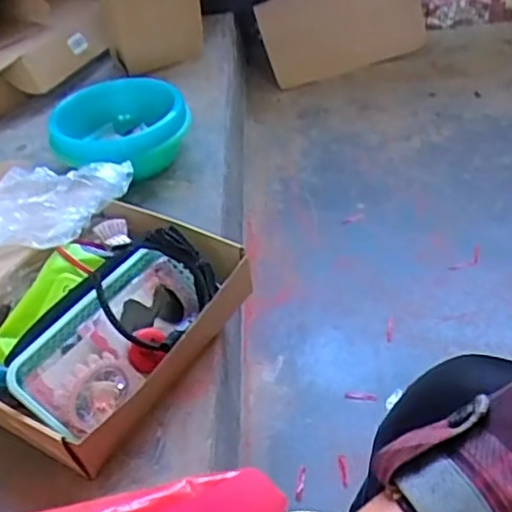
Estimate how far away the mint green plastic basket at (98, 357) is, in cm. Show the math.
Edge pixels: (34, 415), (190, 273)
True size ≈ 25.2 cm
Size in pixels = √((190 - 34)² + (415 - 273)²) = 211 px
Focal length ≈ 640 px
Distance from the camera = focal length · true size / size in pixels = 640 · 25.2 / 211 = 76.4 cm
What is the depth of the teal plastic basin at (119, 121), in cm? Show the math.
Edge pixels: (48, 126), (190, 126)
True size ≈ 25.0 cm
Size in pixels = 190 - 48 = 142 px
Distance from the camera = focal length · true size / size in pixels = 640 · 25.0 / 142 = 112.7 cm
